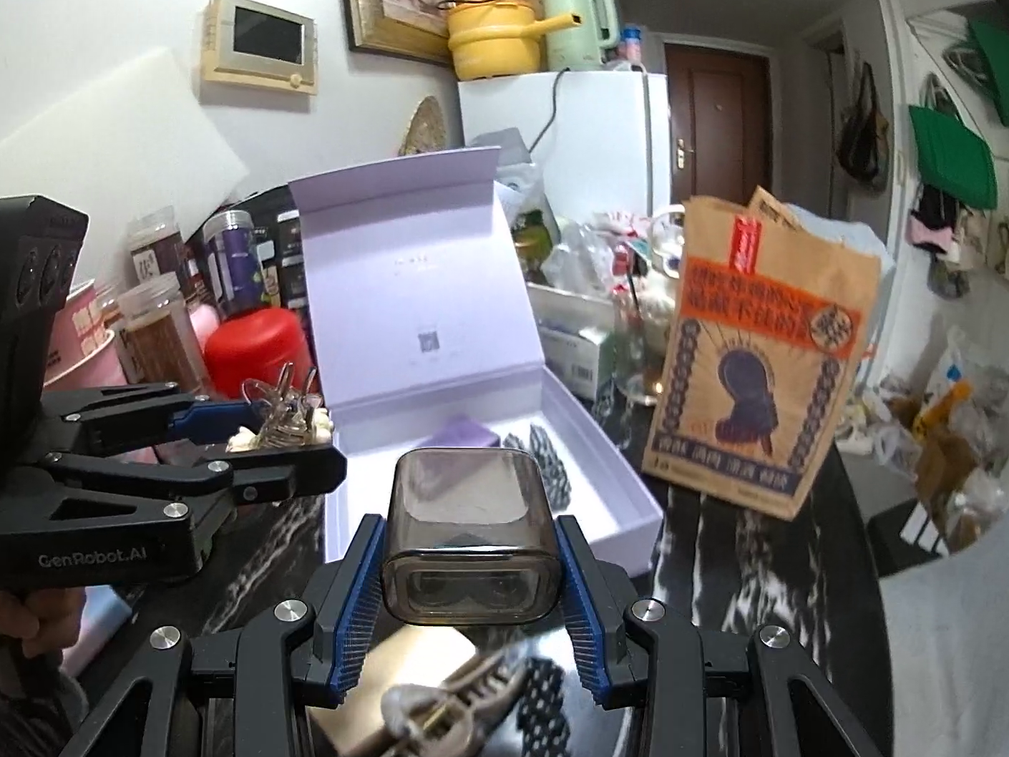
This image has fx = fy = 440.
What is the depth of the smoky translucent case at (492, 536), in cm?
10.7
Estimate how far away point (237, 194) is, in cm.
49.6
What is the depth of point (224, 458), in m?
0.13
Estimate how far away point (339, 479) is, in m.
0.15
